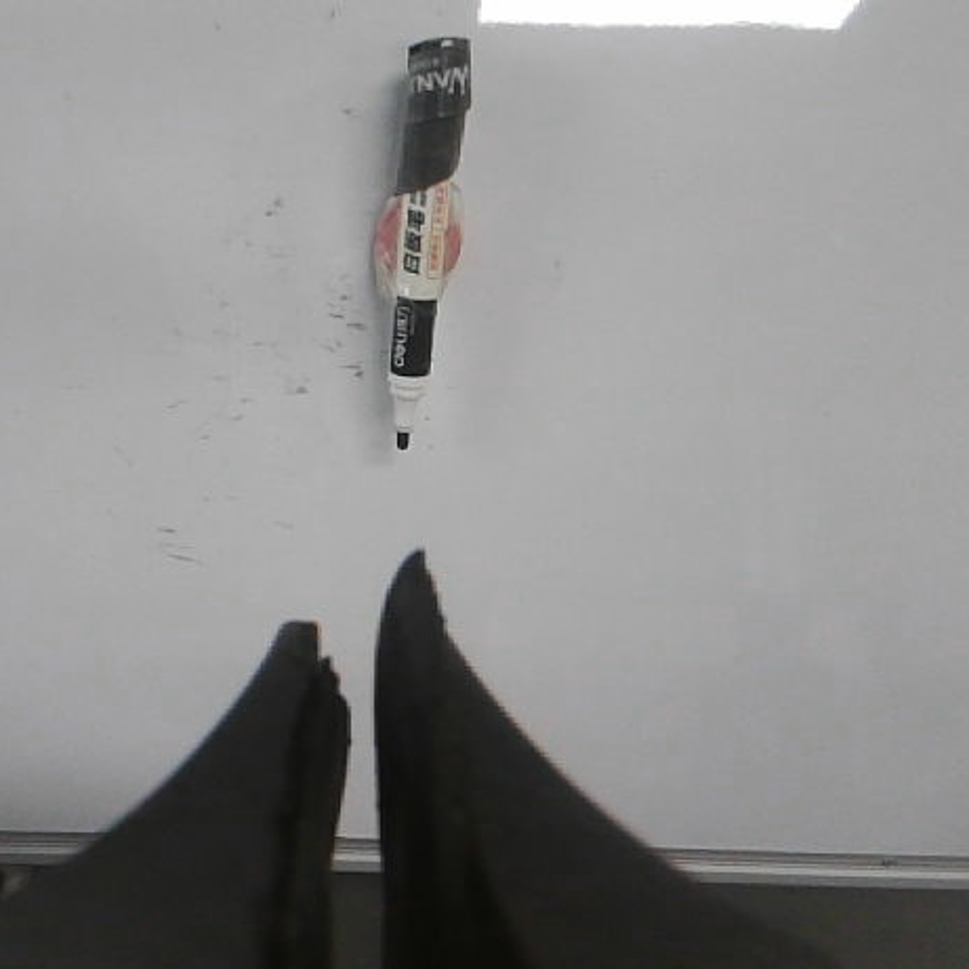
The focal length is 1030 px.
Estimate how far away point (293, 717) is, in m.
0.095
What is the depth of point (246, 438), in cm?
39.4
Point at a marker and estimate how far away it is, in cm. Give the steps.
Pixel: (417, 242)
Edges: (374, 240), (458, 245)
Span in the image = √((458 − 374)² + (245 − 240)²) = 84 px
Physical span ≈ 2.8 cm
Depth = focal length × physical span ÷ span in the image = 1030 × 2.8 ÷ 84 = 34.3 cm
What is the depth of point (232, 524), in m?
0.409
